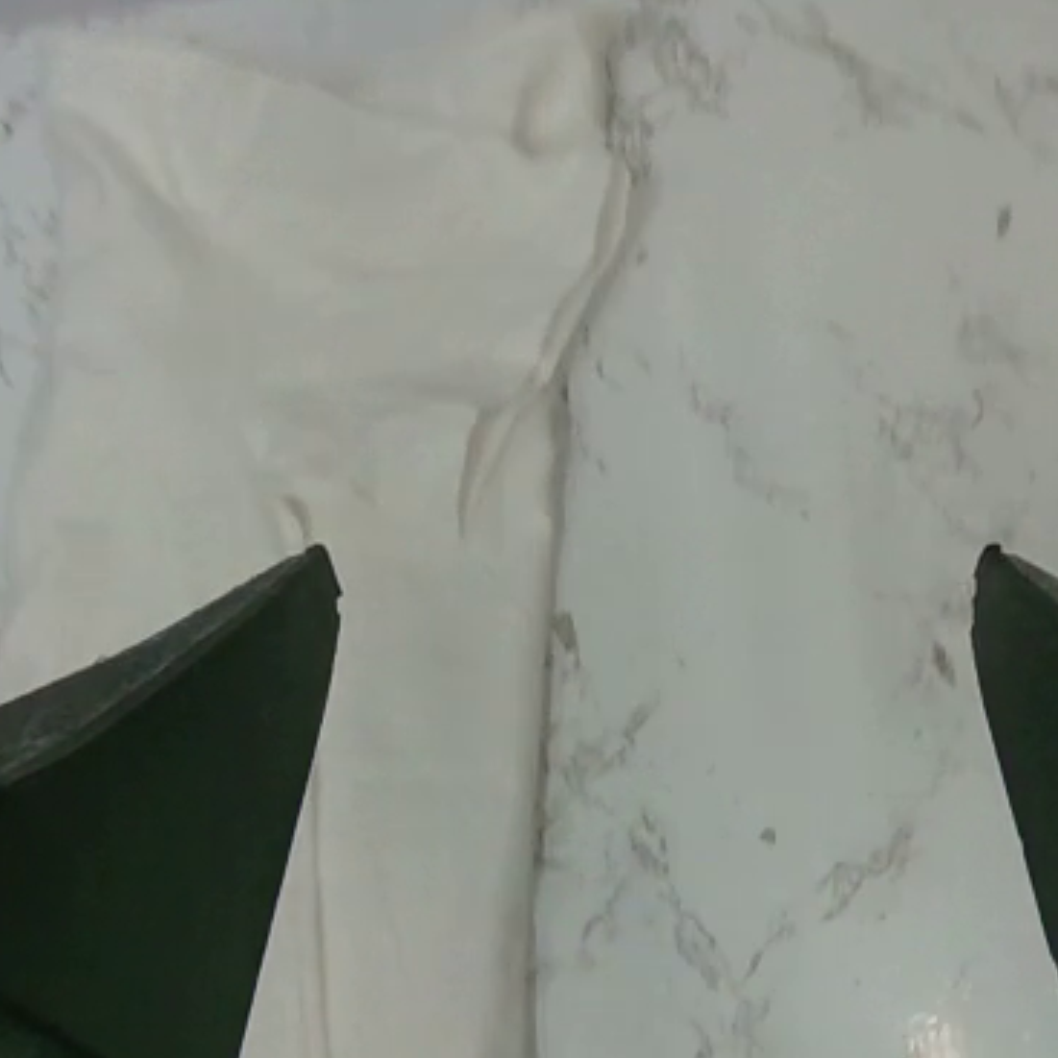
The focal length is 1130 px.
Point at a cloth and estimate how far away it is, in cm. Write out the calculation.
Position in the image: (330, 281)
Edge pixels: (15, 528), (552, 578)
Apparent size = √((552 − 15)² + (578 − 528)²) = 539 px
Real size ≈ 19.5 cm
Depth = focal length × real size / apparent size = 1130 × 19.5 / 539 = 40.9 cm
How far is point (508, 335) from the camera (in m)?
0.428
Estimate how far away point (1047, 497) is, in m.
0.395
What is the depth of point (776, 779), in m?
0.367
